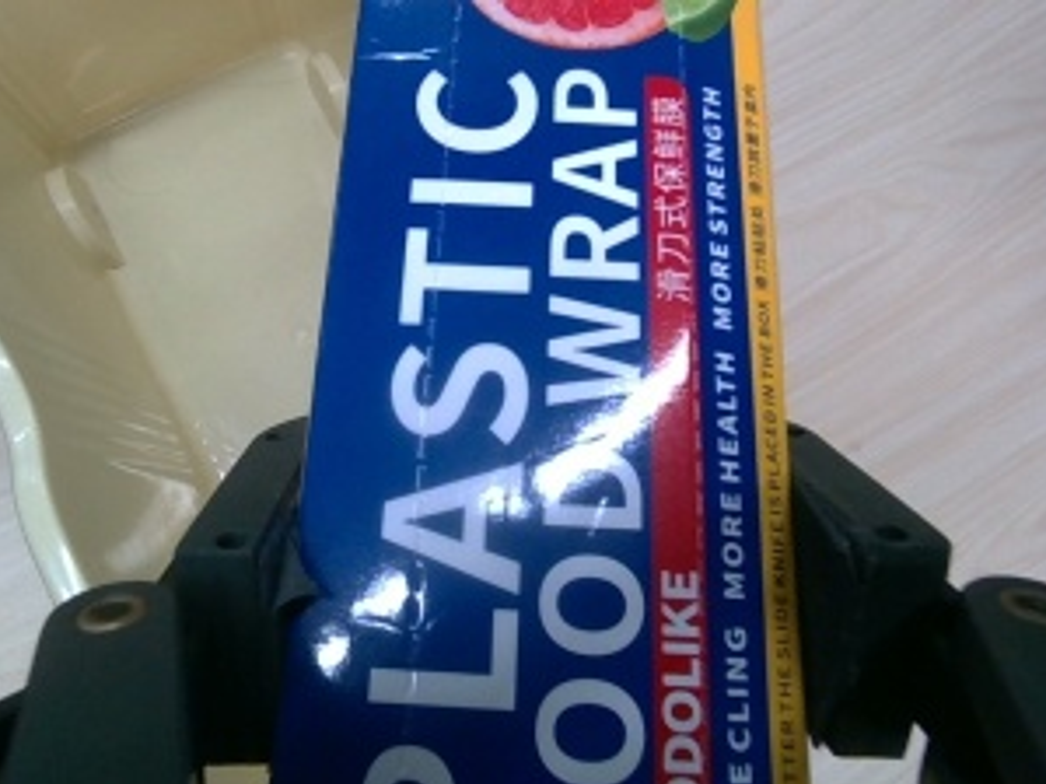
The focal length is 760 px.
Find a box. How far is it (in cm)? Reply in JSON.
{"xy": [543, 666], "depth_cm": 7.4}
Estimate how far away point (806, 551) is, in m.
0.078
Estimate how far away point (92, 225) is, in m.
0.346
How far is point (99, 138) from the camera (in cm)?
36.8
